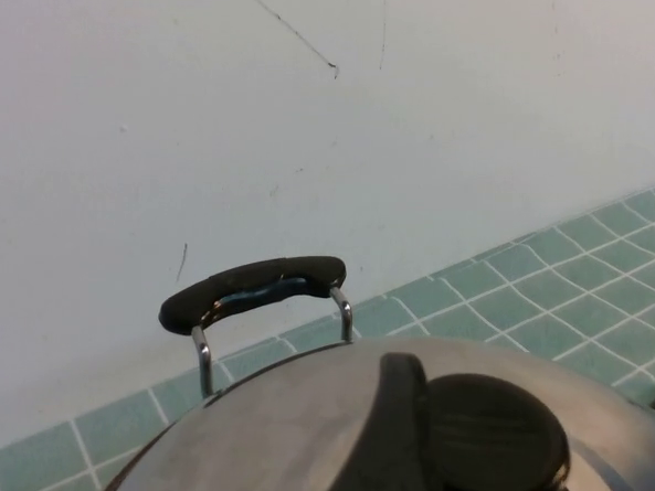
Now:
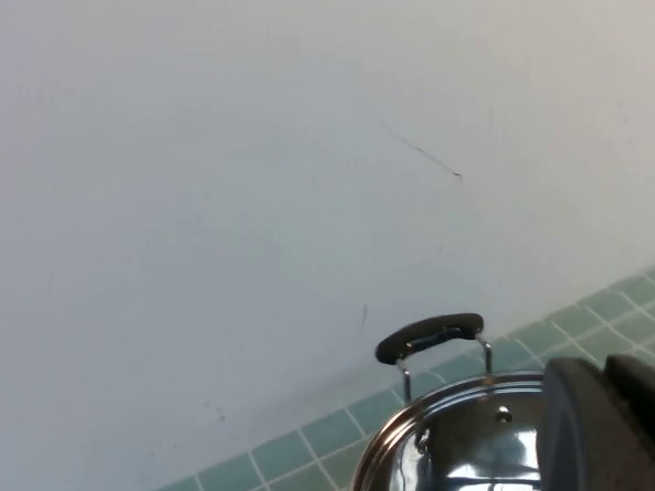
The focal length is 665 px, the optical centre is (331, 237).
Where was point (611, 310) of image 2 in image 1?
[514, 268]
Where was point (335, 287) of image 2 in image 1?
[134, 212]
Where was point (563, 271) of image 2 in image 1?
[462, 216]
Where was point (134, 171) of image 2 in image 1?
out of view
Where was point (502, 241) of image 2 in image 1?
[387, 167]
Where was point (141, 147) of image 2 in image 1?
out of view
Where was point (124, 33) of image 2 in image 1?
out of view
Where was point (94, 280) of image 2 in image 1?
out of view
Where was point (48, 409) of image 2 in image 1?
out of view
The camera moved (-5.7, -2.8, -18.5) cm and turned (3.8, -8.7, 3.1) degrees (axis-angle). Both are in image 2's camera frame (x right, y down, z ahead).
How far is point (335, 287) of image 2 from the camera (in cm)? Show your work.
Match in image 1: (134, 212)
Lens distortion: small
Corrected for the turn = (134, 212) rotated by (-3.8, 8.7, -3.1) degrees = (240, 264)
Shift in x = 240 - 335 = -95 px
Pixels from centre = 240 - 331 = -91 px
Depth = (focal length * move right - pixels from centre * move ahead) / shift = (665 * (-5.7) - (-91) * (-18.5)) / (-95) = (-3790.5 - 1683.5) / (-95) = -5474 / (-95) = 57.6 cm
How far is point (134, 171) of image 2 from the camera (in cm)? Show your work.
Match in image 1: out of view, so can't triangulate
Depth ≈ 45.6 cm
